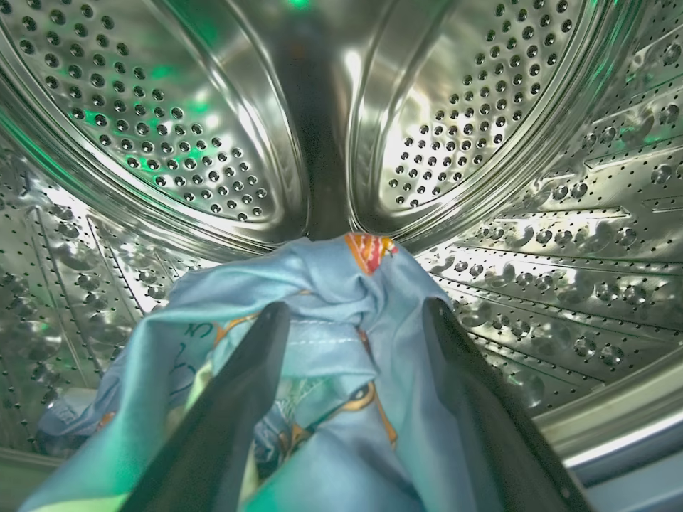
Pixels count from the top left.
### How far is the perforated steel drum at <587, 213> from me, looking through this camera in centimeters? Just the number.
24.0

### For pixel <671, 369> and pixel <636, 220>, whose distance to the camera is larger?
pixel <636, 220>

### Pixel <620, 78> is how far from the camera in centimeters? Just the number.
22.8

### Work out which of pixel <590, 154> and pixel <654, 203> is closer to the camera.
pixel <654, 203>

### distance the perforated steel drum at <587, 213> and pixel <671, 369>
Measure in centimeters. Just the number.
15.2

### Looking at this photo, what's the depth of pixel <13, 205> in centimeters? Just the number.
22.5

